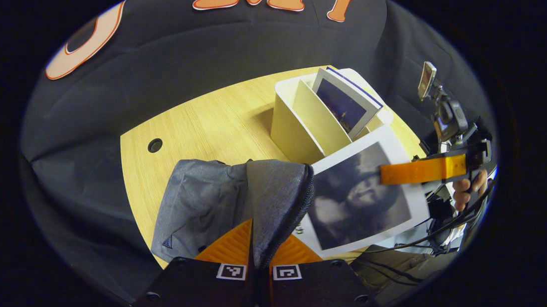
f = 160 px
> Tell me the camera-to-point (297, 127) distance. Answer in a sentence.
Point (297, 127) is at a depth of 12.5 inches.
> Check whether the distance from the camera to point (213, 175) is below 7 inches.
nope
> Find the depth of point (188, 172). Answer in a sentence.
Along the camera's viewing axis, point (188, 172) is 13.4 inches out.
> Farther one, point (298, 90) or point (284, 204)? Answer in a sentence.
Looking at point (298, 90) and point (284, 204), the one further back is point (298, 90).
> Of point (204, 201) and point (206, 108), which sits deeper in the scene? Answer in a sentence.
Of point (204, 201) and point (206, 108), the camera is farther from point (206, 108).
